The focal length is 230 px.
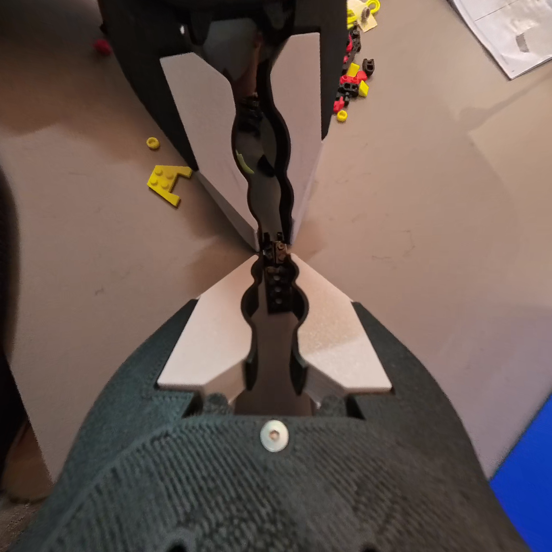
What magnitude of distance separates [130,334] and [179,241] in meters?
0.067

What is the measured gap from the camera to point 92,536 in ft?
0.123

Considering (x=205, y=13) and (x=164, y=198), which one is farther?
(x=164, y=198)

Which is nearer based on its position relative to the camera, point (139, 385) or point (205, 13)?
point (139, 385)

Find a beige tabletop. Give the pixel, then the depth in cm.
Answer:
(418, 209), 17.7 cm

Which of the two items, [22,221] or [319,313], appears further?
[22,221]

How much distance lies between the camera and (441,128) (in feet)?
0.626

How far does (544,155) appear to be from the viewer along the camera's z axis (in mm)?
193

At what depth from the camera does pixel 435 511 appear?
0.132ft

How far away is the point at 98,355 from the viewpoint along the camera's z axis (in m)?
0.145

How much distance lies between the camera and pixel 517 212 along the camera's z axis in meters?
0.183

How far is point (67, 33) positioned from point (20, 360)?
0.243 metres

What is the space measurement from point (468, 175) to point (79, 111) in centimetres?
30.1

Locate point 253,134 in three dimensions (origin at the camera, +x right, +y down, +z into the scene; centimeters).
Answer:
(-1.7, -10.8, 17.7)

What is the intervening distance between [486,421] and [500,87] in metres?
0.271

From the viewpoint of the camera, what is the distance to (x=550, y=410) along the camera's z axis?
0.495ft

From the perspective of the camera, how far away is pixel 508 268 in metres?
0.174

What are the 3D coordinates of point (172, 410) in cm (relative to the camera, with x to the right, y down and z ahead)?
(-2.6, 3.4, 5.8)
